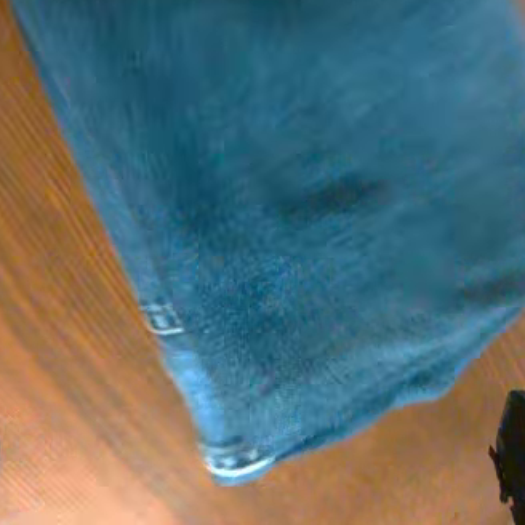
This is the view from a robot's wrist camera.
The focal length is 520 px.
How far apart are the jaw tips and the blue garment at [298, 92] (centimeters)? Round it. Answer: ~16 cm
